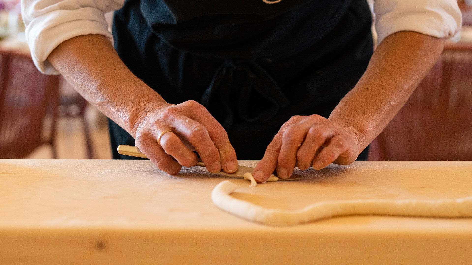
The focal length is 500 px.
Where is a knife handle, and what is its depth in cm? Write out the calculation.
Location: (142, 154)
Endpoints: (117, 148), (204, 165)
Apparent size = sqrt((204 - 117)^2 + (165 - 148)^2) = 89 px
Real size: about 13.1 cm
Distance from the camera = focal length * real size / apparent size = 500 * 13.1 / 89 = 73.6 cm
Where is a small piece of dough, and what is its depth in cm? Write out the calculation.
Location: (253, 180)
Endpoints: (244, 178), (278, 179)
Apparent size = sqrt((278 - 244)^2 + (179 - 178)^2) = 34 px
Real size: about 4.6 cm
Distance from the camera = focal length * real size / apparent size = 500 * 4.6 / 34 = 67.6 cm
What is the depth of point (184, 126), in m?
0.68
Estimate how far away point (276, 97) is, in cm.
88.7
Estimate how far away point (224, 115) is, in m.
0.93
